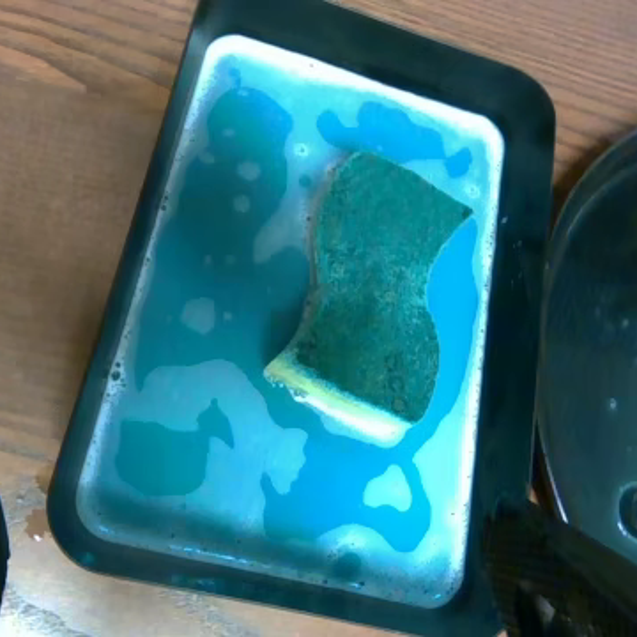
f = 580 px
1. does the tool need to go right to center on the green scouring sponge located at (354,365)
Yes
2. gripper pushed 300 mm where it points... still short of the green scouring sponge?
No
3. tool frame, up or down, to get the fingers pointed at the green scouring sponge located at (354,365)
Down
